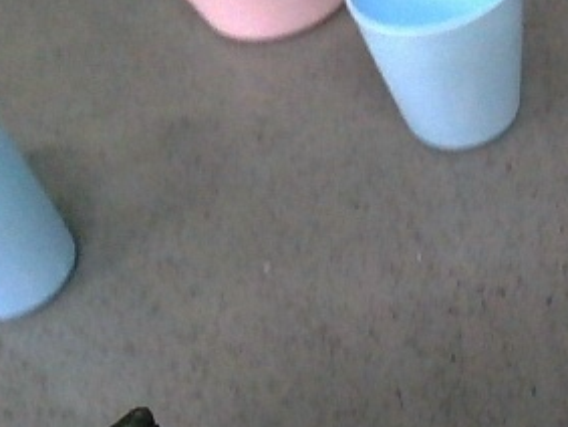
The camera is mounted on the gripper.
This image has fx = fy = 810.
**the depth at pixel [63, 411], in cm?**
35.8 centimetres

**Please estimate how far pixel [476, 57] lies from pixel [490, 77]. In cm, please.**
1.7 centimetres

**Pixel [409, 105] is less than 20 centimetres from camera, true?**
No

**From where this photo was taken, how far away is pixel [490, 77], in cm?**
34.2 centimetres

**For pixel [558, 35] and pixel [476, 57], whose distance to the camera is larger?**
Pixel [558, 35]

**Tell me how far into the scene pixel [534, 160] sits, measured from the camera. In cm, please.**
36.1 centimetres

